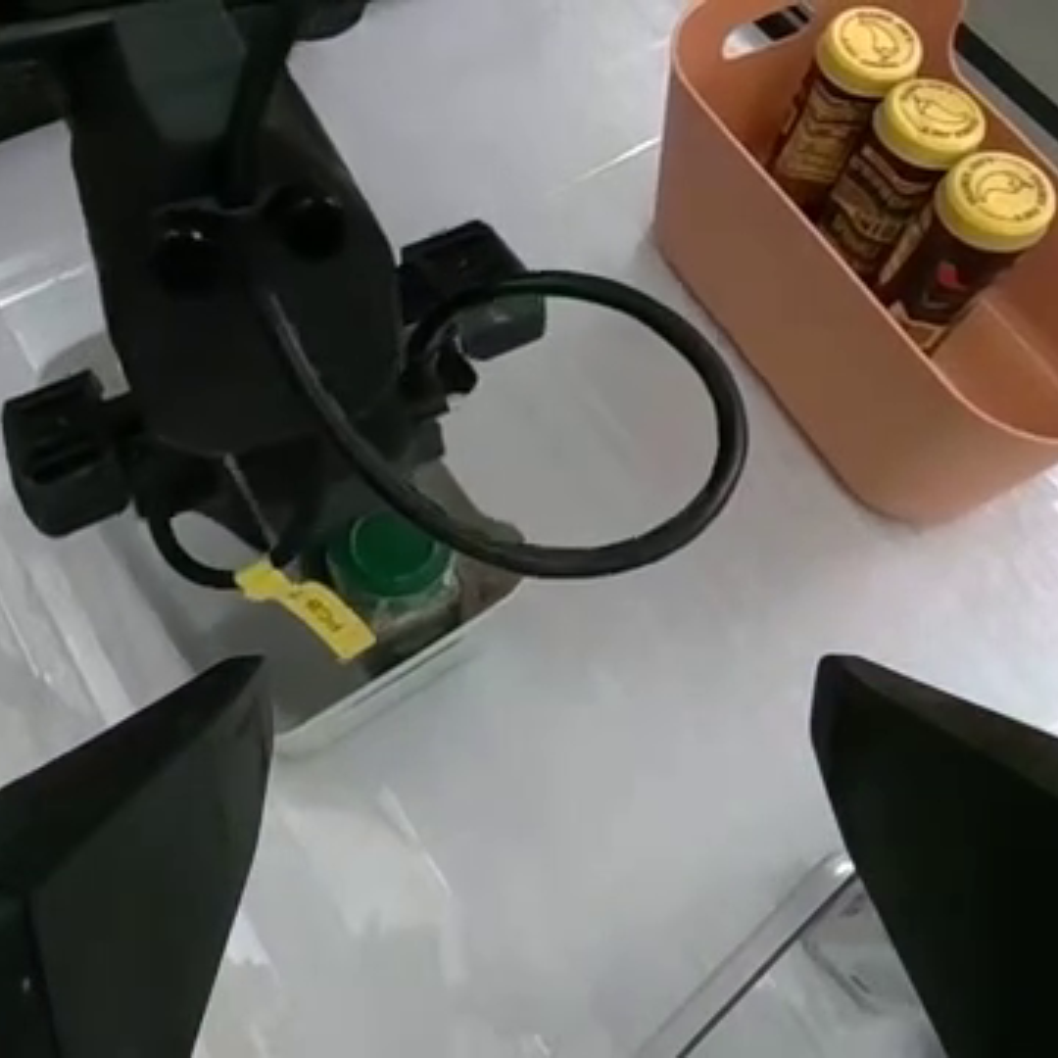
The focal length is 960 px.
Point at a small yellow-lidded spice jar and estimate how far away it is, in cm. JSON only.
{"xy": [985, 221], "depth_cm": 42.9}
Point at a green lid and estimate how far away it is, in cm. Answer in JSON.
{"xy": [392, 559], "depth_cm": 34.5}
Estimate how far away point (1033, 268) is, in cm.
51.0
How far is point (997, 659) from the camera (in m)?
0.46
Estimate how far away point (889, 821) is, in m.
0.09
